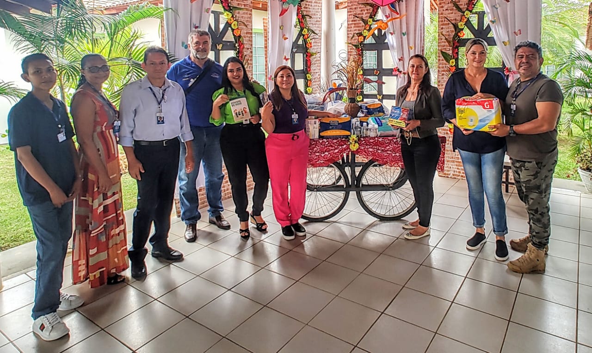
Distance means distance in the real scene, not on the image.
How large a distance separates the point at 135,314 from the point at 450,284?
2180 millimetres

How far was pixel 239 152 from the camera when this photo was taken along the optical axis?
11.6ft

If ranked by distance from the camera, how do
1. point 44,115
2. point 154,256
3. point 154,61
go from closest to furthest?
point 44,115 → point 154,61 → point 154,256

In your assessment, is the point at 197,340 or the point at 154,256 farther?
the point at 154,256

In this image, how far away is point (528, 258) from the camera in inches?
121

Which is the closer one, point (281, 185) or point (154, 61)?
point (154, 61)

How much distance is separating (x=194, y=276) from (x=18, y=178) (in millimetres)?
1366

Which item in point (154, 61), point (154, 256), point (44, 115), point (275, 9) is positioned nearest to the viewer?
point (44, 115)

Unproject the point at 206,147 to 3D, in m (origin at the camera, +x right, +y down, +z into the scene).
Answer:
(-0.86, -0.28, 3.90)

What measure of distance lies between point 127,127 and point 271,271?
1502mm

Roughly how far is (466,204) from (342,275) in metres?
2.28

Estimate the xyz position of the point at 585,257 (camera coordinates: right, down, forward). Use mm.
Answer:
(2348, 658, 3307)

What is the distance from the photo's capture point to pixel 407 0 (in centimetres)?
575

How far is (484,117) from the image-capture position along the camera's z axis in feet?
9.57

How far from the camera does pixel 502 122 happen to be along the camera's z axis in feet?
9.91

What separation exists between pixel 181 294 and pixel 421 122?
2302mm

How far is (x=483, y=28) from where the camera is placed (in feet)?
17.4

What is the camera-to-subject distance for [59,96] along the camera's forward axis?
12.2ft

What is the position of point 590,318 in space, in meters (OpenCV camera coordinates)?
(1.81, 0.87, 2.50)

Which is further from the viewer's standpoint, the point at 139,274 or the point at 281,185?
the point at 281,185

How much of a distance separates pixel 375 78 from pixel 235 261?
4.36 meters

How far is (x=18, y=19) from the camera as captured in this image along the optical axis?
9.31 feet

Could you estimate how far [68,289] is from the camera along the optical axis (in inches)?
117
